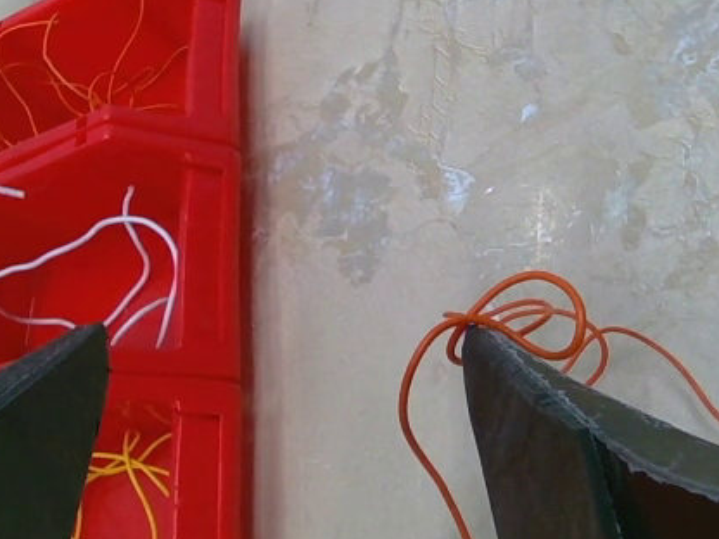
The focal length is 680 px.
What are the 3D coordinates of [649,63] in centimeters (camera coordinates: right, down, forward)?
(12.5, -9.0, 29.4)

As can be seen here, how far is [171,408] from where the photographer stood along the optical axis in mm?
277

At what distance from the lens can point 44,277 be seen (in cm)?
40.4

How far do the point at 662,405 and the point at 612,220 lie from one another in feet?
0.244

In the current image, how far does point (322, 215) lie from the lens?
1.113 feet

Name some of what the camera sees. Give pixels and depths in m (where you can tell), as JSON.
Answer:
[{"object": "loose orange cable", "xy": [534, 322]}, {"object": "tray", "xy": [215, 177], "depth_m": 0.328}]

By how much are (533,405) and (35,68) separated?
41.8cm

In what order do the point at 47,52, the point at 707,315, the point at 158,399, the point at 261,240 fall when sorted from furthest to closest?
1. the point at 47,52
2. the point at 261,240
3. the point at 158,399
4. the point at 707,315

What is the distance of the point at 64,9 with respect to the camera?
0.380 m

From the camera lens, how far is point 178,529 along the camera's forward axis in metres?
0.259

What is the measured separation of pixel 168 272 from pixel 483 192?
0.569 ft

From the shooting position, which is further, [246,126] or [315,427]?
[246,126]

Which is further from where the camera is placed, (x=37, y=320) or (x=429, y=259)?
(x=37, y=320)

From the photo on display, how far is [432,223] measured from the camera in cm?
31.0

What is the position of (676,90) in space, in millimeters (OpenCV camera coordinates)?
(132, -75, 284)

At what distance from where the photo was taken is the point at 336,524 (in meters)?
0.281

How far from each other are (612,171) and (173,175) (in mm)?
205

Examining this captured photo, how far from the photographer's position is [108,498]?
32.4 cm
